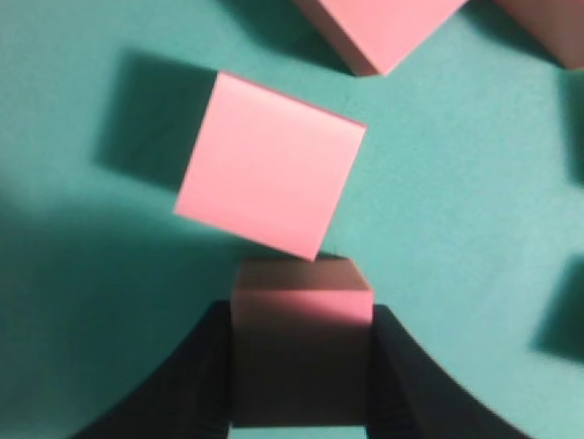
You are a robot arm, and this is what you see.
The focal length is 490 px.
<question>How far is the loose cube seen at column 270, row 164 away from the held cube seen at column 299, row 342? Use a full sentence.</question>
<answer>The loose cube seen at column 270, row 164 and the held cube seen at column 299, row 342 are 1.5 in apart.</answer>
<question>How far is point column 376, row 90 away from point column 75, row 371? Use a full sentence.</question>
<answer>Point column 376, row 90 and point column 75, row 371 are 4.4 in apart.</answer>
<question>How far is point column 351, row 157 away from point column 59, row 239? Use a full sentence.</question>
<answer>Point column 351, row 157 and point column 59, row 239 are 3.2 in apart.</answer>
